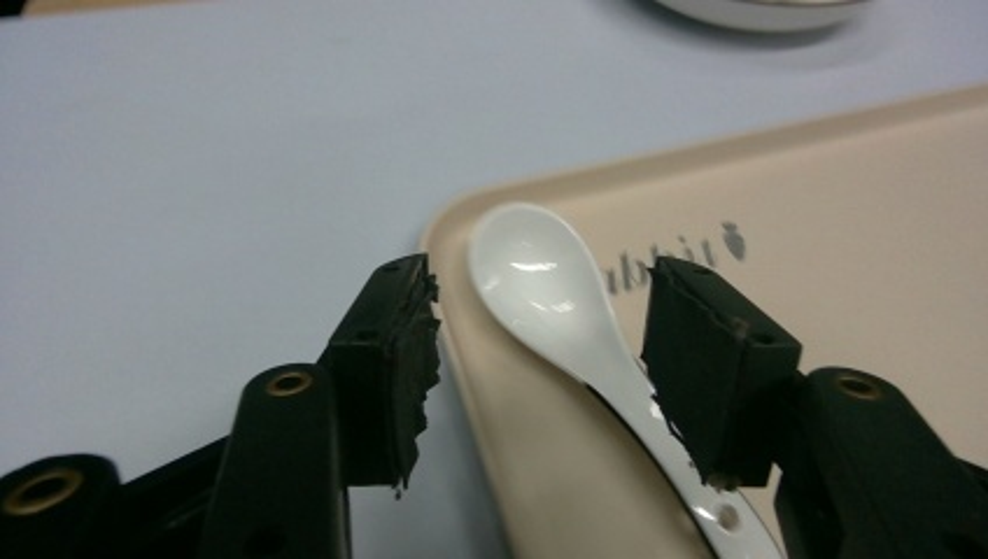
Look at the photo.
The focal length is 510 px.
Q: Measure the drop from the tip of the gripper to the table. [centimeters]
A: 6.0 cm
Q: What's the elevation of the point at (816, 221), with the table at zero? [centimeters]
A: 0.0 cm
